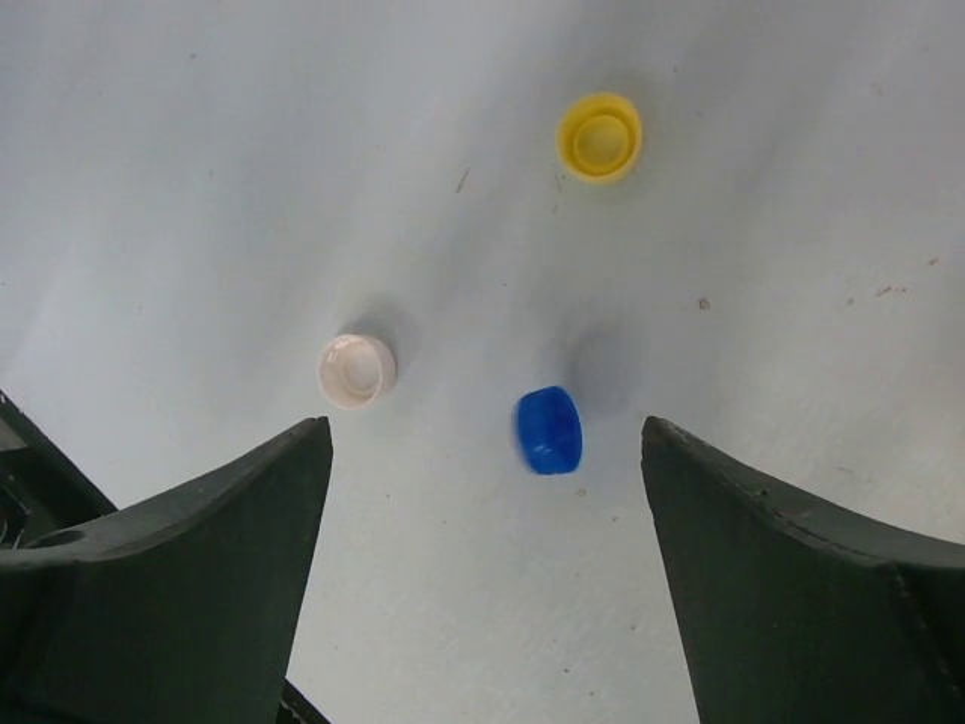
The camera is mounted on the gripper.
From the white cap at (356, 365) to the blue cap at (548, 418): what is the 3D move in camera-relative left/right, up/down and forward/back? right by 7.7 cm, down by 1.9 cm and back by 4.0 cm
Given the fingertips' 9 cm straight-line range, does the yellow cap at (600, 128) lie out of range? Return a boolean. true
